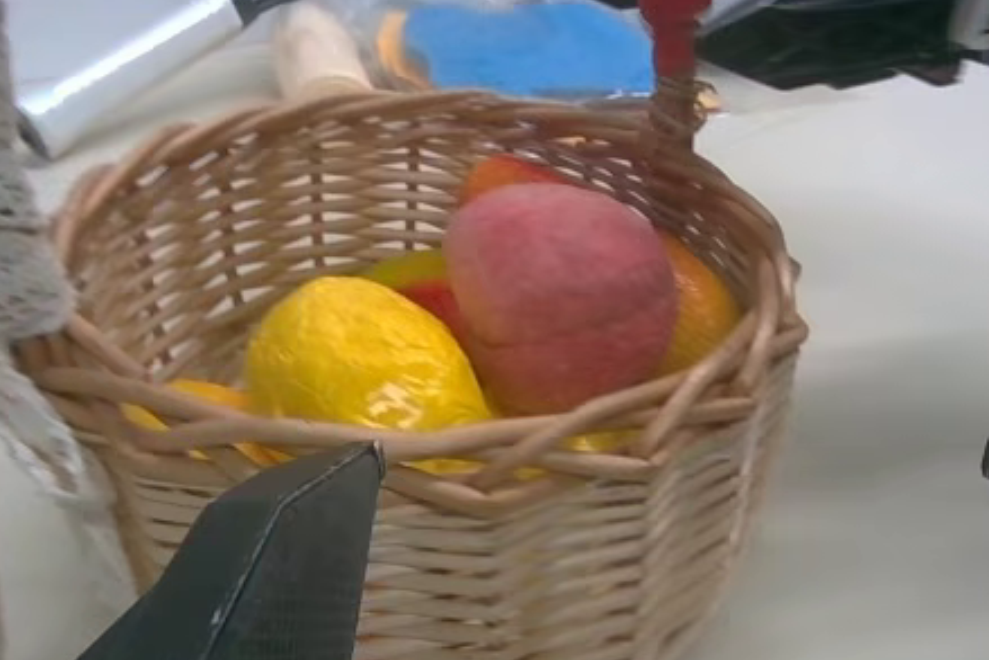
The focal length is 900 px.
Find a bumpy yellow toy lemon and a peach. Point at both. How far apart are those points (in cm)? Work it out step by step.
Bumpy yellow toy lemon: pixel (348, 354), depth ≈ 21.4 cm
Peach: pixel (564, 278), depth ≈ 23.1 cm
Difference across the image ≈ 5.5 cm
Depth difference = 23.1 - 21.4 = 1.7 cm
Total distance = sqrt(difference across the image^2 + depth difference^2) = sqrt(5.5^2 + 1.7^2) = 5.8 cm
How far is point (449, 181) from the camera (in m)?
0.328
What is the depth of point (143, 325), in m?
0.253
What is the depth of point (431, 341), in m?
0.223
